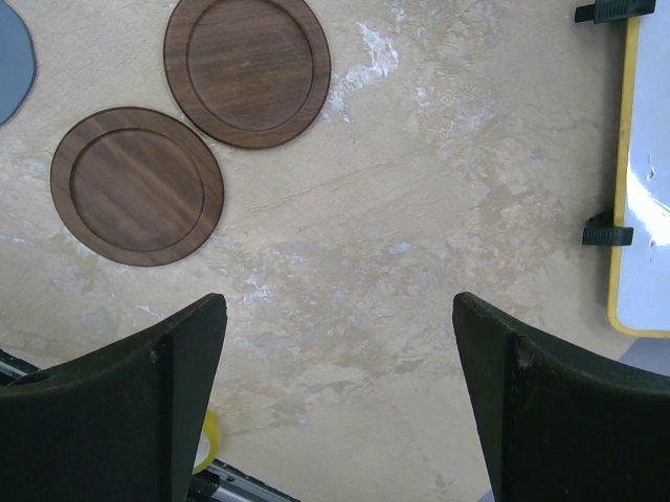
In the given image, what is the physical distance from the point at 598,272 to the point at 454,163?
0.552ft

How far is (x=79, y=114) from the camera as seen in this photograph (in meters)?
0.216

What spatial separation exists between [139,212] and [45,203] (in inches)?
1.95

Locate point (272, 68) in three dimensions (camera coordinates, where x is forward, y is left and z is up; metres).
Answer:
(0.228, 0.039, 0.105)

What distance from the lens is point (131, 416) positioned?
8.3cm

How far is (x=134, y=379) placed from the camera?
0.084 m

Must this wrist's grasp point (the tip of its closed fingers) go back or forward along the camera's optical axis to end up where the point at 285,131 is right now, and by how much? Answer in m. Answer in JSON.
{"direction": "forward", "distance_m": 0.090}

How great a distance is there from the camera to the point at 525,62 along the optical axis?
0.268 m

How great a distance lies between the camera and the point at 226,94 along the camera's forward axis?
227 mm

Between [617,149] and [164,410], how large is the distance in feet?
1.132

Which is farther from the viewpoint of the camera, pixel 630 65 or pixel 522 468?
pixel 630 65

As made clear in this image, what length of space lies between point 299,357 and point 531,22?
0.272 m

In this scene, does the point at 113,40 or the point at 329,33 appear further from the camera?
the point at 329,33

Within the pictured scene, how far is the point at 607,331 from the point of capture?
0.363 meters

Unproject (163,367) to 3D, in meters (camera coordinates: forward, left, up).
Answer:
(0.098, 0.043, -0.027)

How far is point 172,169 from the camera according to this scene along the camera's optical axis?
232 millimetres

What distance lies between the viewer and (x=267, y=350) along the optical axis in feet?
0.943

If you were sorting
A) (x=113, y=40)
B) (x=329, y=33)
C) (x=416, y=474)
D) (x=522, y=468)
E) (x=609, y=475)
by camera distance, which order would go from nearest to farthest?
(x=609, y=475)
(x=522, y=468)
(x=113, y=40)
(x=329, y=33)
(x=416, y=474)

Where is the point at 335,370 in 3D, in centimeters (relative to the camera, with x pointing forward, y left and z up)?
(30.6, 0.5, -8.5)

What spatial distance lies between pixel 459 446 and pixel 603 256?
0.204 metres

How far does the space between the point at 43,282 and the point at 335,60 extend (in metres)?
0.215

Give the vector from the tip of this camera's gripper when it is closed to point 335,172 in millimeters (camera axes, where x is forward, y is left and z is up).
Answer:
(110, 3, 69)

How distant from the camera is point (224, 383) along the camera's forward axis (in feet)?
0.942

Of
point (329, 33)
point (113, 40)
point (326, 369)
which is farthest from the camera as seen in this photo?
point (326, 369)

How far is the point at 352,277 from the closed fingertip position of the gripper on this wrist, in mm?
137

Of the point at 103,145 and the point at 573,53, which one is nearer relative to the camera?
the point at 103,145

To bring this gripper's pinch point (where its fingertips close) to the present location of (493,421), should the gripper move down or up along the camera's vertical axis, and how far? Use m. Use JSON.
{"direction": "down", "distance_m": 0.029}
